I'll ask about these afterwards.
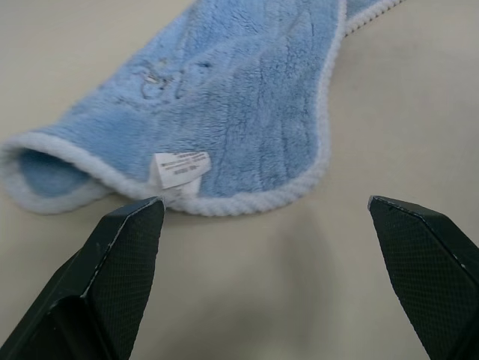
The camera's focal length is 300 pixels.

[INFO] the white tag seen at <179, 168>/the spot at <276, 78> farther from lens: spot at <276, 78>
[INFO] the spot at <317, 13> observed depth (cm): 20.4
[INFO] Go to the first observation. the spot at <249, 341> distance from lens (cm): 10.7
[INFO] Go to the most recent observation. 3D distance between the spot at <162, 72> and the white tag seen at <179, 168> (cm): 7.6
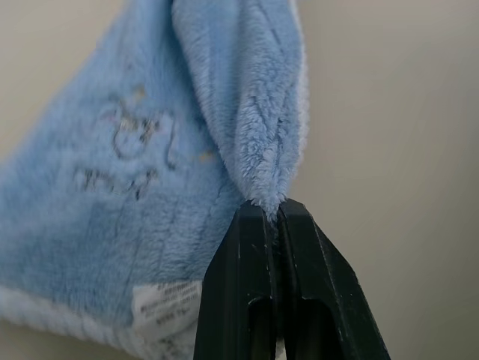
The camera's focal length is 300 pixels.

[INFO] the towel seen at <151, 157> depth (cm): 11.4
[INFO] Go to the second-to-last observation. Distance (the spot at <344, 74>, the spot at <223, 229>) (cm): 12.5
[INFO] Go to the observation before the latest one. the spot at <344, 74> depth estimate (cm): 18.3
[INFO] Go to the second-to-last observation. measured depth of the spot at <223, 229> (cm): 13.2
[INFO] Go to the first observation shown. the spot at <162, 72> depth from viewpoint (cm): 17.8
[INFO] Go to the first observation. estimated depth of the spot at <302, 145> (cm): 14.8
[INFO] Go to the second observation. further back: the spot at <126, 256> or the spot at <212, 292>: spot at <126, 256>
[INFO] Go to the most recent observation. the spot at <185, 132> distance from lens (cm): 11.9
